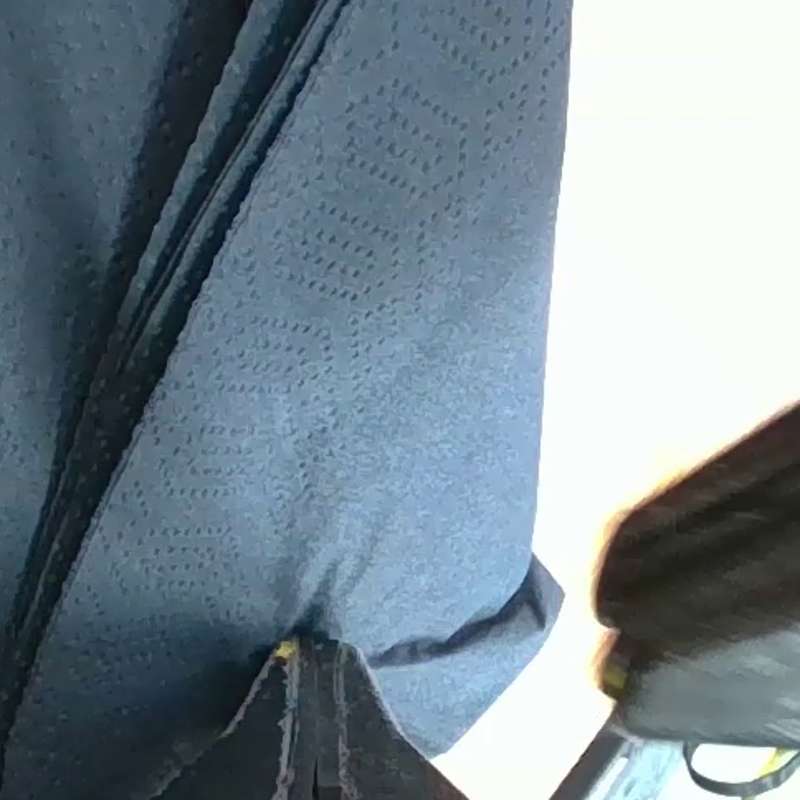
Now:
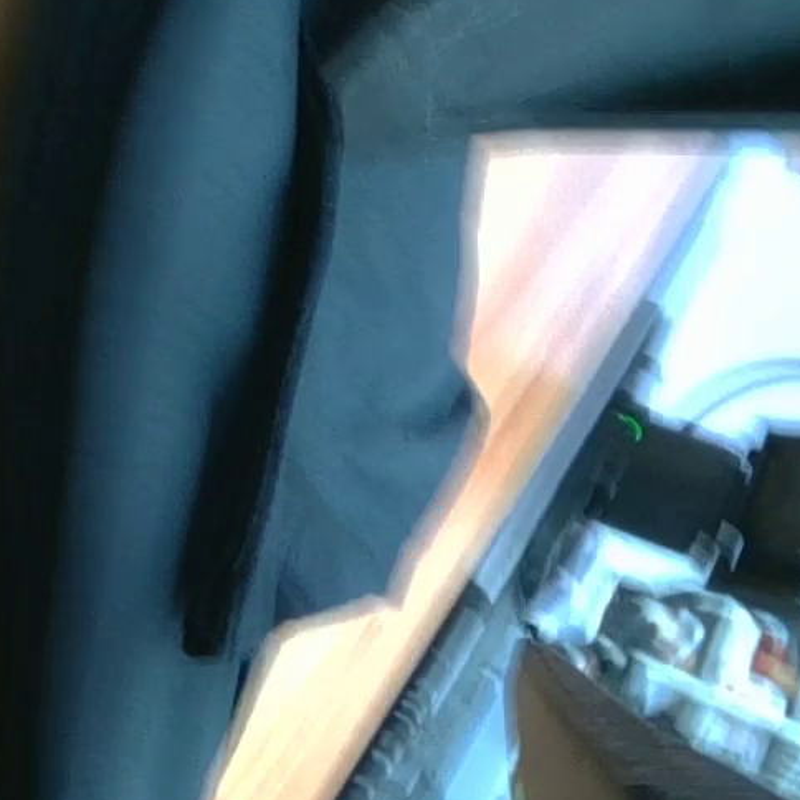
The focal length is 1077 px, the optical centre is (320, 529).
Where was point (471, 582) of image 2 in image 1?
[606, 729]
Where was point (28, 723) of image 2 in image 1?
on the gripper
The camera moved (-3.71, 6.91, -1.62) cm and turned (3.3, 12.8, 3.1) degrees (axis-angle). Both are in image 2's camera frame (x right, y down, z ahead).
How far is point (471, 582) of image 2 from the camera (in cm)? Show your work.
In image 1: (606, 729)
Lens distortion: small
Corrected for the turn = (606, 729) rotated by (-3.3, -12.8, -3.1) degrees = (373, 777)
Disparity in y = 777 - 582 = 195 px
Pixels from centre = 777 - 529 = 248 px
Depth = (focal length * move down - pixels from centre * move ahead) / disparity = (1077 * 6.91 - 248 * (-1.62)) / 195 = (7442.07 - (-401.76)) / 195 = 7843.83 / 195 = 40.2 cm
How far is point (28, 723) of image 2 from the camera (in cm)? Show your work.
In image 1: it moves with the camera, so can't triangulate
Depth by eye ≈ 10.9 cm
